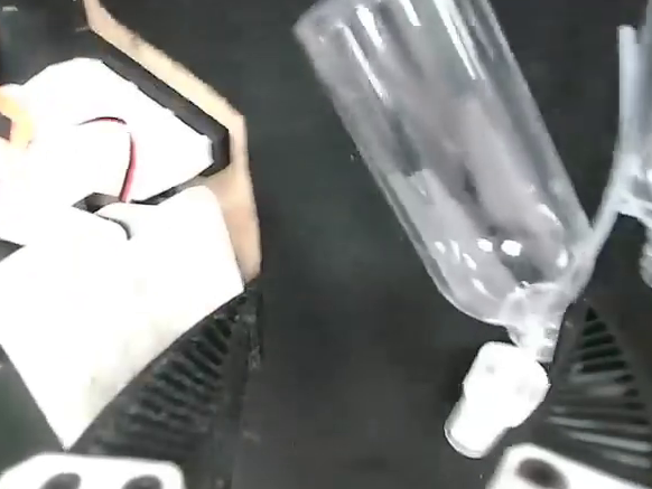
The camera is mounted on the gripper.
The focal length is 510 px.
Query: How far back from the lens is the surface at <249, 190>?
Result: Depth: 0.181 metres.
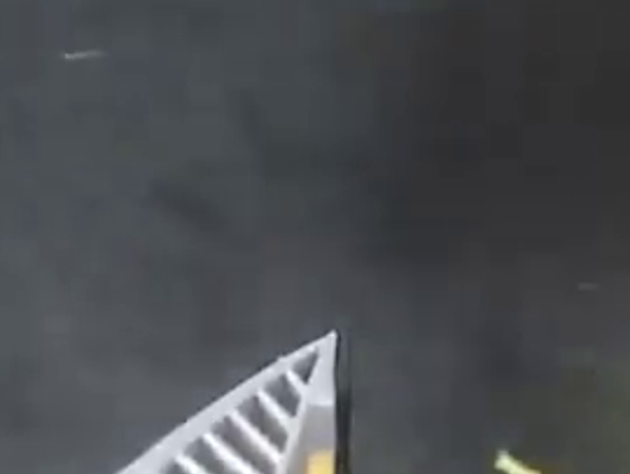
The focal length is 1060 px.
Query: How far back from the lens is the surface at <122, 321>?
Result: Depth: 0.158 metres.
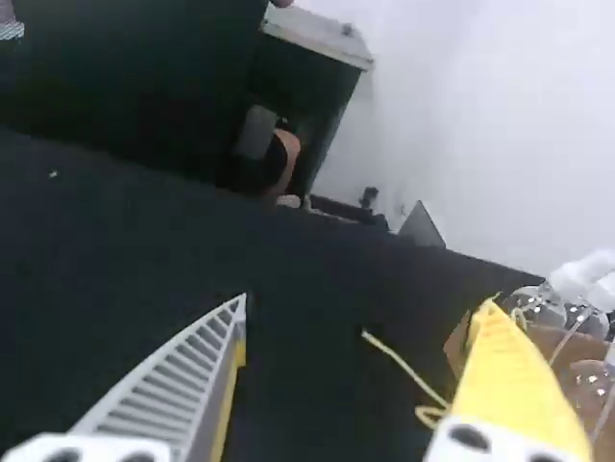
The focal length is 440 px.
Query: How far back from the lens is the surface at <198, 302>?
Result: Depth: 0.348 metres.
